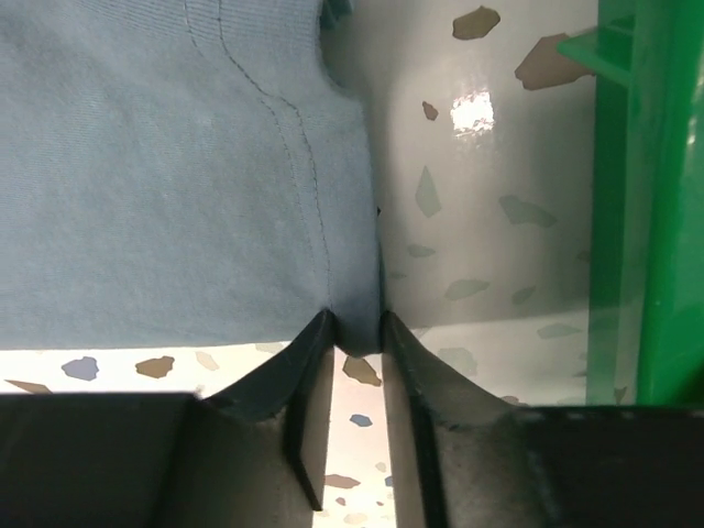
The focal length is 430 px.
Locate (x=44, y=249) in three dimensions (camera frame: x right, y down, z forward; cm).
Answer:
(-10.3, -0.7, 13.9)

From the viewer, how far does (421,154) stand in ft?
0.382

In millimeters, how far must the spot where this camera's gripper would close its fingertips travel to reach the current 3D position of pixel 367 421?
58

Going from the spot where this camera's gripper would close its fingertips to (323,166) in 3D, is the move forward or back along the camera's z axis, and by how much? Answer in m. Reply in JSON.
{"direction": "back", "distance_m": 0.033}

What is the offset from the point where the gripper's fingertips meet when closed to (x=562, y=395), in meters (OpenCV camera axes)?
(0.081, 0.031, 0.020)

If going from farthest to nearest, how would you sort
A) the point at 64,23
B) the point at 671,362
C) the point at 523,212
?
the point at 523,212, the point at 64,23, the point at 671,362

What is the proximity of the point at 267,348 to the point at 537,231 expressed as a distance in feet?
0.333

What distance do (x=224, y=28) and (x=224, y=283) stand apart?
0.078m

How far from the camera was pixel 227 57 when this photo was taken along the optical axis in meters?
0.096

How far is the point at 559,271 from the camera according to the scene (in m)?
0.136

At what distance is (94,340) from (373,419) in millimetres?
114

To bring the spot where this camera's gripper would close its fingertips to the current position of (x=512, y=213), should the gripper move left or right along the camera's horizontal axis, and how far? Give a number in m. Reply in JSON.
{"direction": "right", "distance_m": 0.045}

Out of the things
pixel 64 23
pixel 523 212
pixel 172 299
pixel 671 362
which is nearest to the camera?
pixel 671 362

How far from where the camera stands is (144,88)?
4.21 inches

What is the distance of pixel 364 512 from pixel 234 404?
0.193m

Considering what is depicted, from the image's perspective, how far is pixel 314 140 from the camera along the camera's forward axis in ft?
0.369

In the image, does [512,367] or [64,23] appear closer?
[64,23]

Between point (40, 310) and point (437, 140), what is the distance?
149 millimetres

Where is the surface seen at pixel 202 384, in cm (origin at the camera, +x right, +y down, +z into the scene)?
(-6.4, 4.6, 17.6)

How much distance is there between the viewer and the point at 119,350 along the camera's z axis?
6.58 inches

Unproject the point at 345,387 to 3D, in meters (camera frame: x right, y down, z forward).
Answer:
(-0.006, 0.047, 0.173)

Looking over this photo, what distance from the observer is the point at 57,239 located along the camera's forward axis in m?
0.136

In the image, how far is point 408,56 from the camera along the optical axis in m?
0.103

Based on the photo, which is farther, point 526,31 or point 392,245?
point 392,245

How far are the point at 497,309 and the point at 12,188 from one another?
0.155 meters

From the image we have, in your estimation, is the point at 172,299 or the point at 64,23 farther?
the point at 172,299

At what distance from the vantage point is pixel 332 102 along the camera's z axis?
4.15 inches
